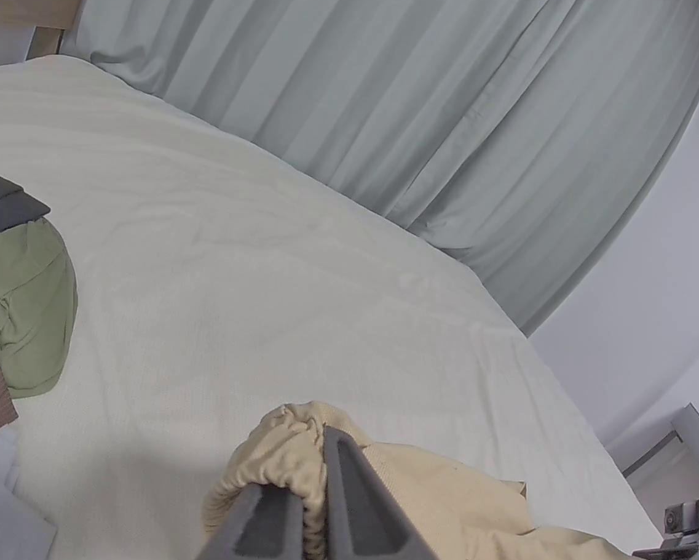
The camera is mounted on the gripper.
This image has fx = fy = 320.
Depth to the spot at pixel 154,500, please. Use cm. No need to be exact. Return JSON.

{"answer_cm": 16}

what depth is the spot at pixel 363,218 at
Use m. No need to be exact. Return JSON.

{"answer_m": 1.09}

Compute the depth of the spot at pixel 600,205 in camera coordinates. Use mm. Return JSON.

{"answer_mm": 1540}

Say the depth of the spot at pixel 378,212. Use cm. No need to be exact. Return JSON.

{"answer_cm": 135}

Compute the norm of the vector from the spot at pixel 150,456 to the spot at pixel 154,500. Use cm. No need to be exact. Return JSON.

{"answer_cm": 3}

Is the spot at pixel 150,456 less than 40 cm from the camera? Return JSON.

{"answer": true}

